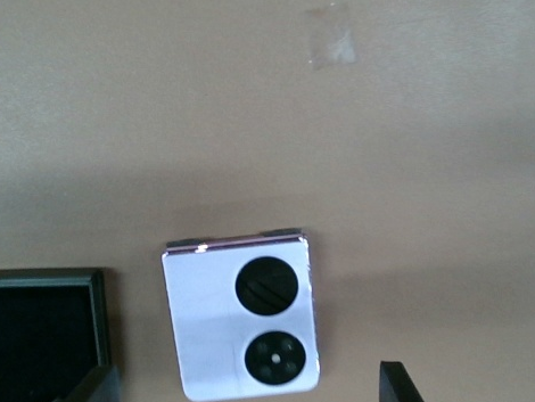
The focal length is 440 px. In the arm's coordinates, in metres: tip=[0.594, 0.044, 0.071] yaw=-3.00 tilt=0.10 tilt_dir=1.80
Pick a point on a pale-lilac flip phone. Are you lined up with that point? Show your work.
Pale-lilac flip phone: at (241, 316)
Where the gripper would land: (258, 301)
Error right in the image ~ -0.008 m
Error up in the image ~ -0.008 m
Image right, in the arm's axes = (cos(yaw), sin(yaw)) = (cos(-3.00), sin(-3.00)) = (-0.990, -0.141)
Image up, in the arm's axes = (-sin(yaw), cos(yaw)) = (0.141, -0.990)
Move = error right * image right + error up * image up = -0.008 * (-0.990, -0.141) + (-0.008) * (0.141, -0.990) = (0.007, 0.009) m
Goal = tip + move = (0.594, 0.044) + (0.007, 0.009) = (0.601, 0.053) m
Distance to move = sqrt(0.007**2 + 0.009**2) = 0.011 m
Lined up (within 0.02 m)? 0.011 < 0.02, so yes
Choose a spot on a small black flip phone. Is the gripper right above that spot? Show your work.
Small black flip phone: at (26, 344)
Where the gripper would land: (258, 301)
Error right in the image ~ -0.122 m
Error up in the image ~ -0.021 m
Image right, in the arm's axes = (cos(yaw), sin(yaw)) = (cos(-3.00), sin(-3.00)) = (-0.990, -0.141)
Image up, in the arm's axes = (-sin(yaw), cos(yaw)) = (0.141, -0.990)
Move = error right * image right + error up * image up = -0.122 * (-0.990, -0.141) + (-0.021) * (0.141, -0.990) = (0.118, 0.038) m
Goal = tip + move = (0.594, 0.044) + (0.118, 0.038) = (0.712, 0.082) m
Distance to move = sqrt(0.118**2 + 0.038**2) = 0.124 m
Lined up (within 0.02 m)? 0.124 >= 0.02, so no
